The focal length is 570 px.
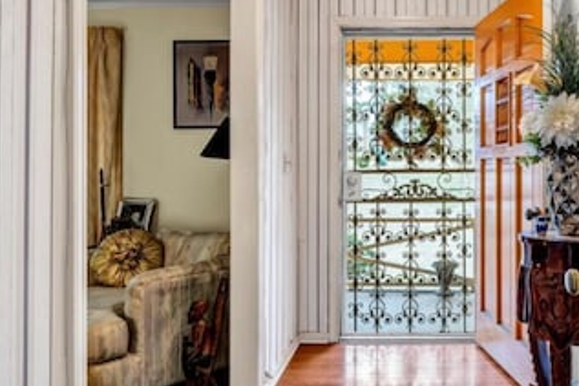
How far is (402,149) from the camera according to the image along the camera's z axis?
4218mm

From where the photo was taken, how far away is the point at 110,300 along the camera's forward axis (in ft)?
11.4

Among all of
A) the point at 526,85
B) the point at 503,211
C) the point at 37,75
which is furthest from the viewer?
the point at 503,211

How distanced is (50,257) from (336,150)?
2.79 m

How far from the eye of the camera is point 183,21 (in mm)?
4553

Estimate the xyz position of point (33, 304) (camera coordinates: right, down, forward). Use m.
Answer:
(-0.51, 0.23, 1.29)

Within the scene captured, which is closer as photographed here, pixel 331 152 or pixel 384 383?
pixel 384 383

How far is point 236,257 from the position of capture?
2943 mm

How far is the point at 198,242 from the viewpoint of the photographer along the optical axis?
4.02 metres

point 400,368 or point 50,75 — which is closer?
point 50,75

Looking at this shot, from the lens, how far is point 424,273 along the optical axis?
4416 millimetres

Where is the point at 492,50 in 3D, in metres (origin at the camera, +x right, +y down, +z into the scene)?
(1.21, -0.85, 3.21)

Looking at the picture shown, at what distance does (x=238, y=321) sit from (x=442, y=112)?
225 centimetres

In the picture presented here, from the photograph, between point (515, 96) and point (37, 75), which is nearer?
point (37, 75)

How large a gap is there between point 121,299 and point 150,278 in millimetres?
365

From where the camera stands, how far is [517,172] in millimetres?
2911

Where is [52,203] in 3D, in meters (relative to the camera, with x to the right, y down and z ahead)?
(-0.50, 0.02, 1.35)

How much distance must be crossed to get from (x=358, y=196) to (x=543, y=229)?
2216mm

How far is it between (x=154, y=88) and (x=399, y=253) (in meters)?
2.29

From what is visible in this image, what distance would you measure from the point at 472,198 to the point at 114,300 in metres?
2.54

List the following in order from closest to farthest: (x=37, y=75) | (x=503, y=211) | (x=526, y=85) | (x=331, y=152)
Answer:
1. (x=37, y=75)
2. (x=526, y=85)
3. (x=503, y=211)
4. (x=331, y=152)

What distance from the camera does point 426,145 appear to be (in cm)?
421

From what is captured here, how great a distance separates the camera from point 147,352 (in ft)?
10.5
